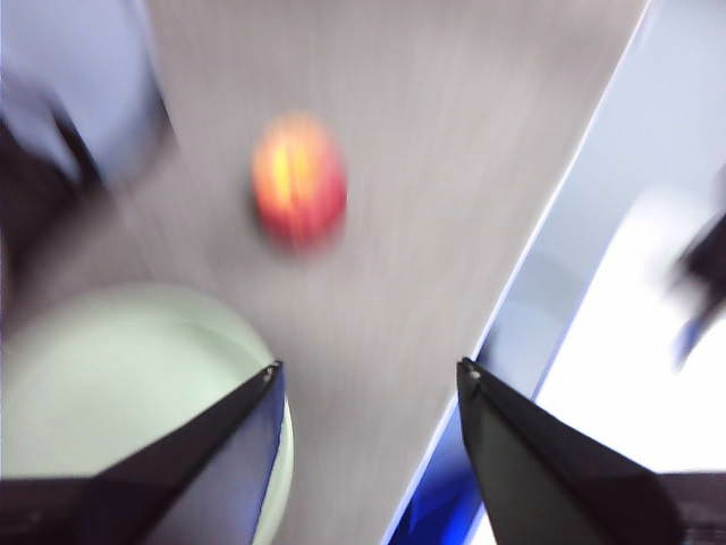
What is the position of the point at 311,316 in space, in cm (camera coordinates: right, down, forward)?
(-4.4, 3.2, 37.7)

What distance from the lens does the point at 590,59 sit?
480 mm

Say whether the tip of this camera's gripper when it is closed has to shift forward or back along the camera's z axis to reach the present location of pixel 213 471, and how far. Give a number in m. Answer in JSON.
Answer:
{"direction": "back", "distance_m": 0.047}

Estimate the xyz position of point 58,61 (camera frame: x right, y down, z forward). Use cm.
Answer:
(-21.0, -14.1, 34.6)

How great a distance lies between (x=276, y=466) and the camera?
12.85 inches

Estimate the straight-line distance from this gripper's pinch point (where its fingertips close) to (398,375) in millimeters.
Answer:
239

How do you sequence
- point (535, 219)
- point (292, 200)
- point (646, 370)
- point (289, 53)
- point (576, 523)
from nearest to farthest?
point (576, 523)
point (292, 200)
point (646, 370)
point (535, 219)
point (289, 53)

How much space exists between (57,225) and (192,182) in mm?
101

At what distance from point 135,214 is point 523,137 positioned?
0.32 m

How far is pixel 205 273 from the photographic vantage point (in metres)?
0.38

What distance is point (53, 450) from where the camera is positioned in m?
0.33

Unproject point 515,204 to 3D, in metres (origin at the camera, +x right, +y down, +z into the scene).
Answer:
(0.118, -0.056, 0.423)

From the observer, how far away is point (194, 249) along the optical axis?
1.271 feet

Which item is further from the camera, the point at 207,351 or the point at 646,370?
the point at 646,370

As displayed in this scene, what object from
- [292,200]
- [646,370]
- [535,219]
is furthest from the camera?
[535,219]

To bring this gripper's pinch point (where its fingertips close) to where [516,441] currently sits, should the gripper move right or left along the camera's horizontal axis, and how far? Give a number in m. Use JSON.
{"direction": "right", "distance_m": 0.026}

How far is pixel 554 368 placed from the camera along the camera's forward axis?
37.9 cm

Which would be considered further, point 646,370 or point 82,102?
point 646,370

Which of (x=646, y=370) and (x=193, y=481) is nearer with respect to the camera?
(x=193, y=481)

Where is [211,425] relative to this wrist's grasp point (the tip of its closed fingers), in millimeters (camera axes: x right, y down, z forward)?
(-29, 1, -37)

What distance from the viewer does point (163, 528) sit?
0.232 ft

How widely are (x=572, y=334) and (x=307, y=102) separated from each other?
0.29 meters

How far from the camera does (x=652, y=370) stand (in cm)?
38.0

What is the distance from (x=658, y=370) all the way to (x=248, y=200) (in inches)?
13.15

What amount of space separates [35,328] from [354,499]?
247 mm

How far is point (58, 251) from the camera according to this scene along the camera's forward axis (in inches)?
14.93

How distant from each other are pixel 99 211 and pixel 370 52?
0.27m
